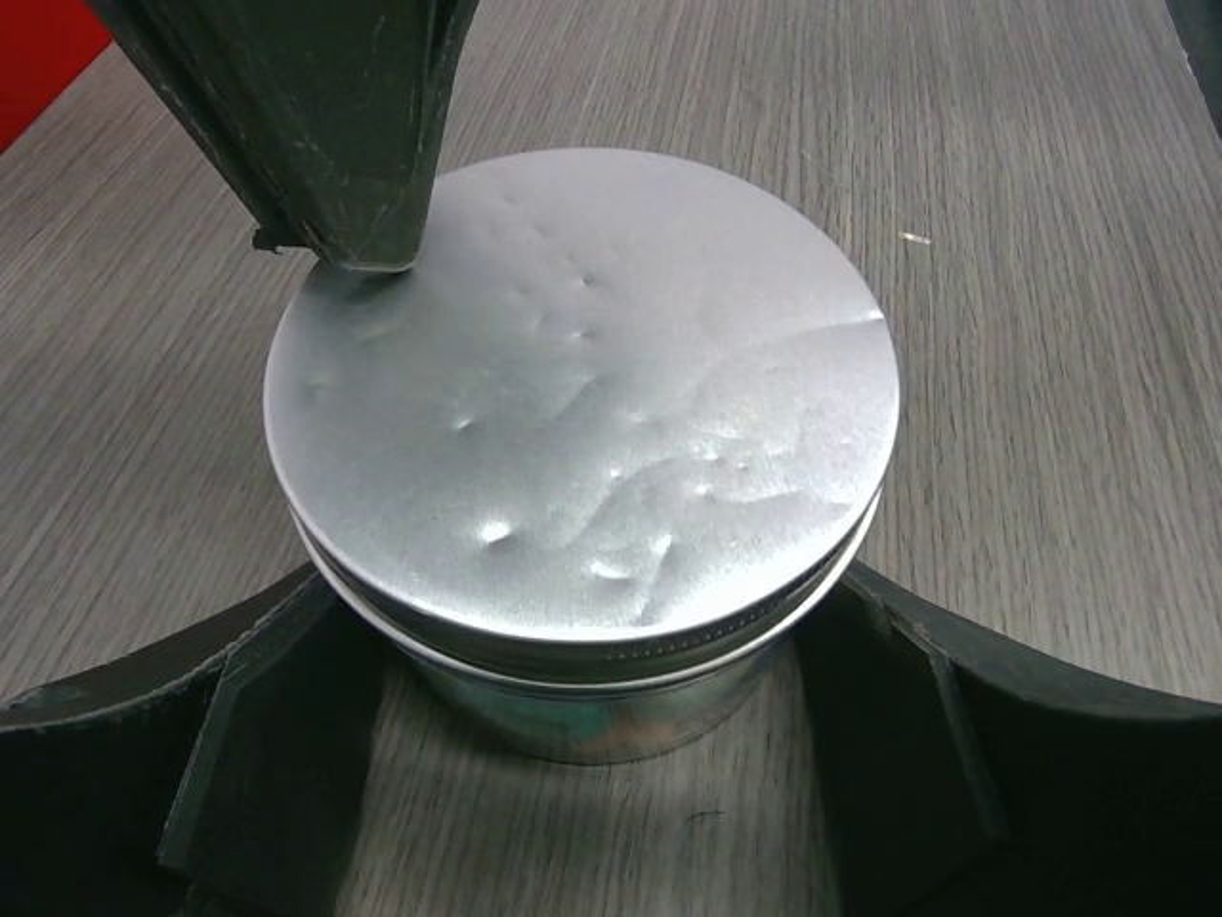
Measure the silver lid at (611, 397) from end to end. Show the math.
True size ≈ 7.8 cm
Opposite edges: (266, 397), (898, 397)
Size in the image = 898 - 266 = 632 px
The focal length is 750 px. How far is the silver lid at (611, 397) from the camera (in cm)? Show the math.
Distance = focal length · true size / size in the image = 750 · 7.8 / 632 = 9.3 cm
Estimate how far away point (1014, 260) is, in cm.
20.5
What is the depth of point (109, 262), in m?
0.206
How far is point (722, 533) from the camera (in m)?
0.082
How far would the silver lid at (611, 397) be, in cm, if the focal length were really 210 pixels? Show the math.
Distance = focal length · true size / size in the image = 210 · 7.8 / 632 = 2.6 cm
